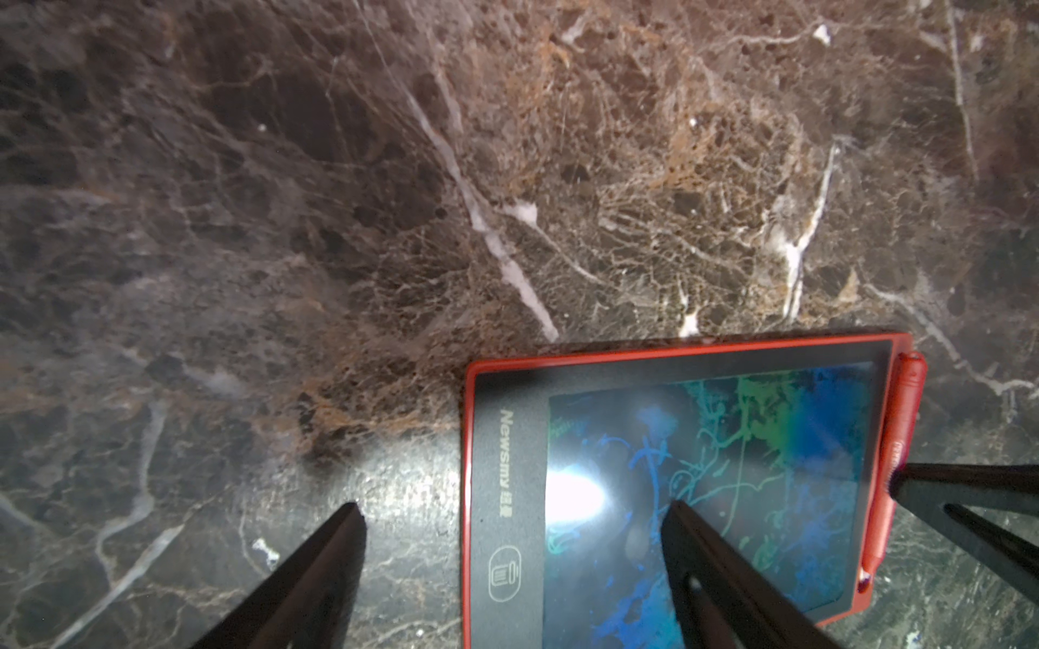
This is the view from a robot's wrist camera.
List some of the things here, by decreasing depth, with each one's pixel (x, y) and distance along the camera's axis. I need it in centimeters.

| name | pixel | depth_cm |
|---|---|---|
| red stylus pen | [898, 429] | 17.3 |
| red lcd writing tablet | [573, 468] | 13.0 |

